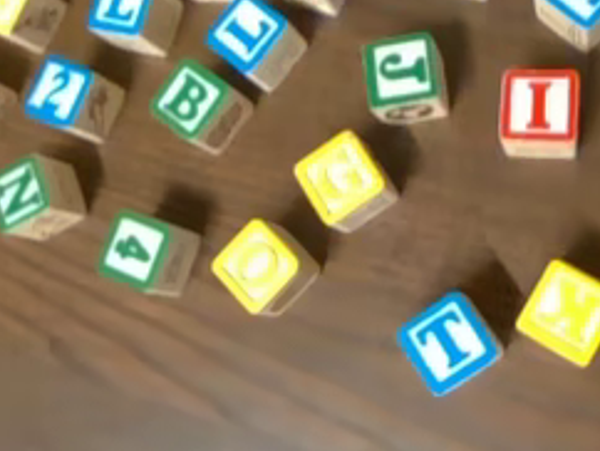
Let me know whether the yellow cube at column 343, row 177 exceeds 1.9 inches in width.
A: Yes
B: No

B

